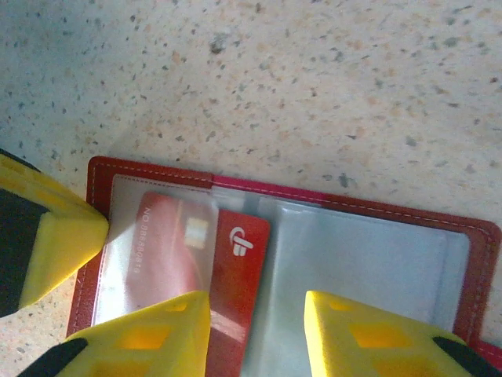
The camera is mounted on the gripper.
**Question:** 0.01 m forward along the gripper axis — would that still leave it short of the red credit card at (243, 233)?
(A) No
(B) Yes
**Answer:** B

**Question:** I'm teleoperating. How do I nudge the gripper in its own frame to get to the small red folding card holder at (483, 233)?
(A) left by 0.077 m, up by 0.014 m, forward by 0.018 m
(B) right by 0.077 m, up by 0.014 m, forward by 0.018 m
**Answer:** B

**Question:** Distance and direction, both horizontal and vertical, from the gripper's aim to the red credit card at (243, 233)?
**Answer:** Left by 0.005 m, up by 0.007 m

